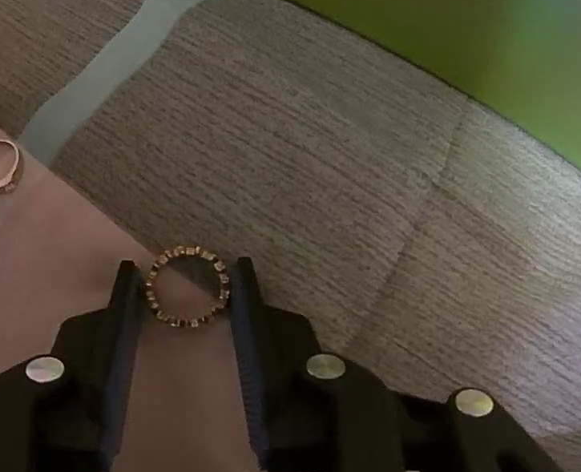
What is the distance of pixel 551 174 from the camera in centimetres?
15.1

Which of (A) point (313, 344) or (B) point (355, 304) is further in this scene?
(B) point (355, 304)

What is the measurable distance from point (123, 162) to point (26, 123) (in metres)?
0.034

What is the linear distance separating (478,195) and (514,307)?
0.116ft

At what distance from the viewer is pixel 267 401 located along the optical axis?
0.080m

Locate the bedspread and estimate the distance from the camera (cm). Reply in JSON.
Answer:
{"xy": [353, 143], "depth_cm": 14.3}

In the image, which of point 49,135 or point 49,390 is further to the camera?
point 49,135

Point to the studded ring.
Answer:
(191, 296)

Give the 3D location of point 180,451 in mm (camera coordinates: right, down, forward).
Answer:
(-24, 54, 112)

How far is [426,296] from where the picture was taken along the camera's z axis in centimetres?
13.2

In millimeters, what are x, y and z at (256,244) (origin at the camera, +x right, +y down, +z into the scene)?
(-9, 2, 130)

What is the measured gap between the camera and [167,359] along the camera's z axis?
0.118 metres

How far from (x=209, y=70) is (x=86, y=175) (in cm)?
5.0

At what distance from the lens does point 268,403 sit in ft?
0.261

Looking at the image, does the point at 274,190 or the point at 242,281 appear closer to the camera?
the point at 242,281

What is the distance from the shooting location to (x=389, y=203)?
139 mm

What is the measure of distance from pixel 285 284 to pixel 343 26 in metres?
0.089

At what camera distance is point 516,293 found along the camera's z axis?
136 mm

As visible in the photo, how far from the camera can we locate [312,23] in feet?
0.509
